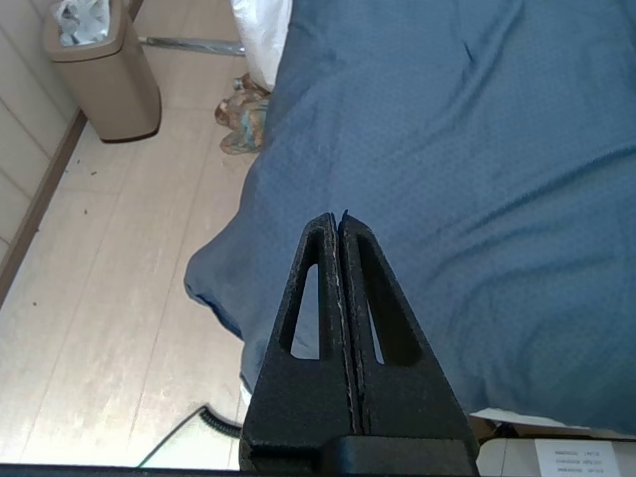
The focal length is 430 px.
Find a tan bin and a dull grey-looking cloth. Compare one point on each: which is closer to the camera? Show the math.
Tan bin: at (104, 68), depth: about 111.8 cm
Dull grey-looking cloth: at (499, 124), depth: about 40.8 cm
Depths: 40.8 < 111.8
Closer to the camera: dull grey-looking cloth
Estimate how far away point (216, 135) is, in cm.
136.1
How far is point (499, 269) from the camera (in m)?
0.353
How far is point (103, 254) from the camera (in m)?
1.209
